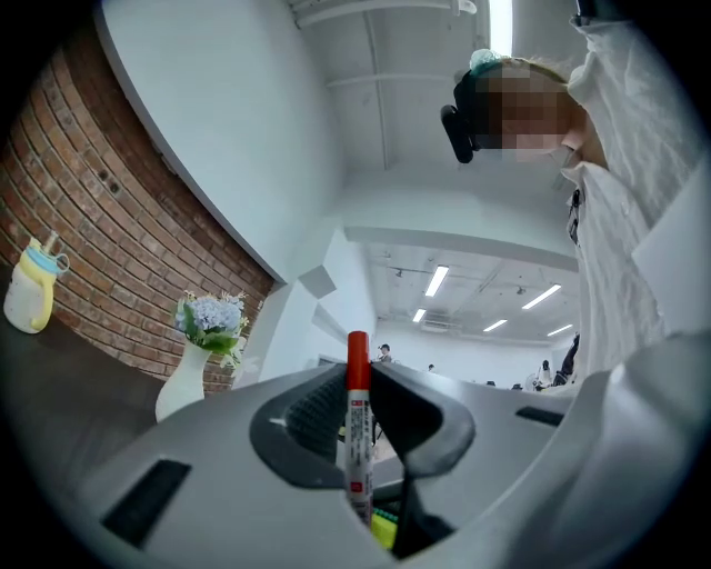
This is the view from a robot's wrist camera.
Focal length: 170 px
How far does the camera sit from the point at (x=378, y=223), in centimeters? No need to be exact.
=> Roughly 148 centimeters.
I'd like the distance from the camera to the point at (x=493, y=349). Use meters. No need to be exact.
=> Roughly 4.93 meters.
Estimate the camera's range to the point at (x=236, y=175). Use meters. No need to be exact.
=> Roughly 0.63 meters.
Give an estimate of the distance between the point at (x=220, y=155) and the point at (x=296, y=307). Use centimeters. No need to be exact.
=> Roughly 105 centimeters.
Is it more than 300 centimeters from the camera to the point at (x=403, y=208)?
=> No.
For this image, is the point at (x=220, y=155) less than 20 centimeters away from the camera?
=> No.
